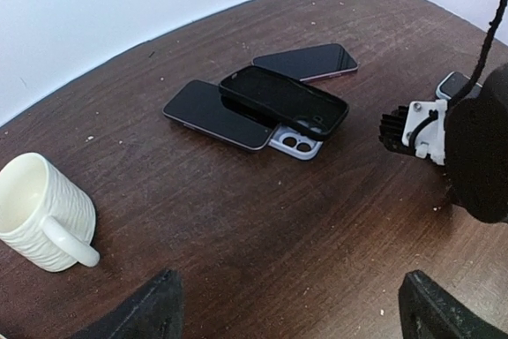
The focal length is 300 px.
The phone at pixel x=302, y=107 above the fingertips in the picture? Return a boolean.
True.
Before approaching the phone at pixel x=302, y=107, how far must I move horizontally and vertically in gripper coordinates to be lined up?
1.1 centimetres right, 2.4 centimetres down.
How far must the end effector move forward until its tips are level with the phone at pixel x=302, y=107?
About 26.2 centimetres.
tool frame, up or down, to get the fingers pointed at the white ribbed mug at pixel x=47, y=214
Down.
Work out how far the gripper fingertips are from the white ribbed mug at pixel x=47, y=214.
About 23.1 centimetres.
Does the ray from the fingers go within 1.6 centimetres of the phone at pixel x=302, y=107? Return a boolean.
False
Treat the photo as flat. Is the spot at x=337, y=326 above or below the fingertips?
Below.
